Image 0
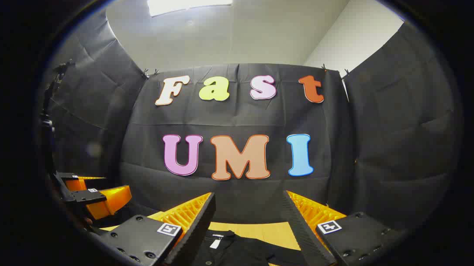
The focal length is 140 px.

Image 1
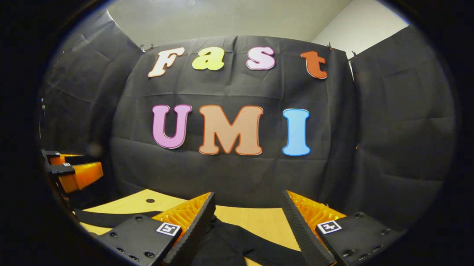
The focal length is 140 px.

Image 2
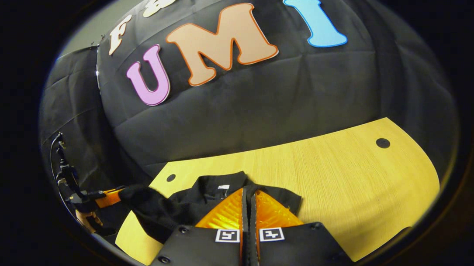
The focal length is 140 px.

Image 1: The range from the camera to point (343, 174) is 2 ft.
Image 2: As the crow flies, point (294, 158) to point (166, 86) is 2 ft.
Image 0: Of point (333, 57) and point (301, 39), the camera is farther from point (301, 39).
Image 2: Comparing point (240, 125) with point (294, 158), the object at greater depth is point (240, 125).
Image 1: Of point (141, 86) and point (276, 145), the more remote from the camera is point (141, 86).
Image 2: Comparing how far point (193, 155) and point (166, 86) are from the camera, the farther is point (193, 155).
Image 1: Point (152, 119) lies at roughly 3 ft from the camera.
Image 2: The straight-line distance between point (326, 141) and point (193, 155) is 2 ft.
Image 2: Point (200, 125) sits 2 ft from the camera.
